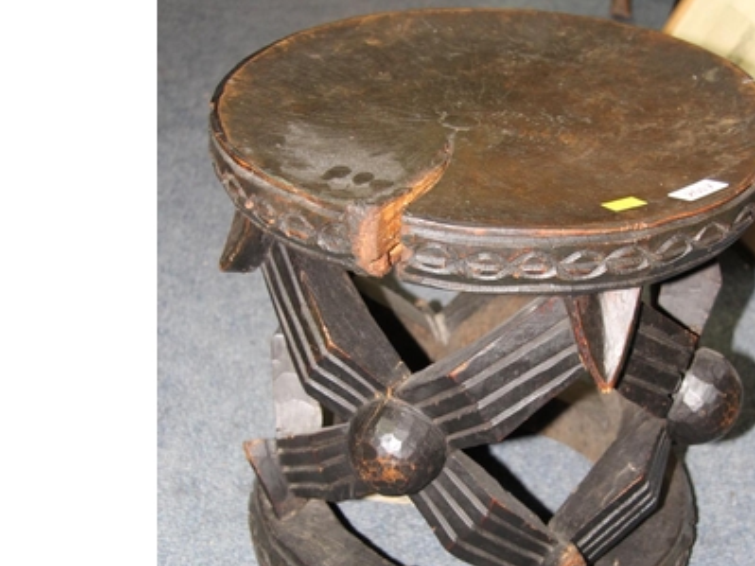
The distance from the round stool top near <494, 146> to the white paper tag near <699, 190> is 0.5 ft.
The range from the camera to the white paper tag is 3.8 ft.
